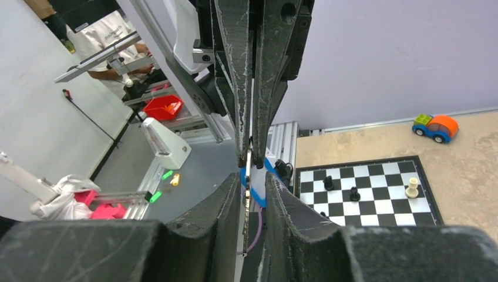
the toy car width, estimated - 6.1 cm.
depth at the toy car - 65.7 cm.
